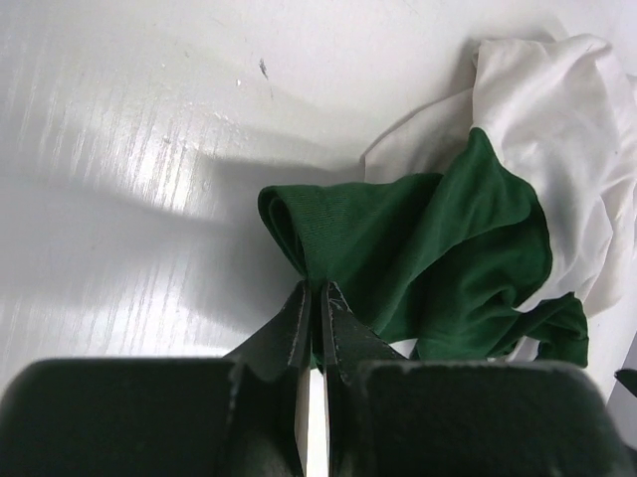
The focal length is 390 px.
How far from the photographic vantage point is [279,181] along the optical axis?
185mm

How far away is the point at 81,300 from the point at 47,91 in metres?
0.075

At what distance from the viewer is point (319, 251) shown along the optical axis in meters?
0.151

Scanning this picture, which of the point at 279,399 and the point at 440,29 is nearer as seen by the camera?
the point at 279,399

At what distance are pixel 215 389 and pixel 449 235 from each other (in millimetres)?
182

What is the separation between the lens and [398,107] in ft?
0.697

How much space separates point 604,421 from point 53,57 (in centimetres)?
16.1

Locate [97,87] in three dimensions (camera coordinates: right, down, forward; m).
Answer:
(-0.073, -0.055, 0.135)

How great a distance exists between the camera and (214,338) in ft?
0.624

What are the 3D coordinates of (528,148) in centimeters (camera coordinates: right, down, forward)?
(12.9, -5.9, 23.1)

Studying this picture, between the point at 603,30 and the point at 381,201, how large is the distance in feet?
0.976

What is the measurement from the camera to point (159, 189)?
0.156 metres

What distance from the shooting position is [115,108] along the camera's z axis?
14.0cm

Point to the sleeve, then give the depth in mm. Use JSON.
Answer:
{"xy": [417, 239], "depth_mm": 183}

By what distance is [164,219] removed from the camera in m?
0.160

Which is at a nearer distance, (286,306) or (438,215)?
(286,306)

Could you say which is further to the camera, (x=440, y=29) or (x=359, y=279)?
(x=440, y=29)

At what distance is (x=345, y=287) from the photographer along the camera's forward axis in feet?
0.588
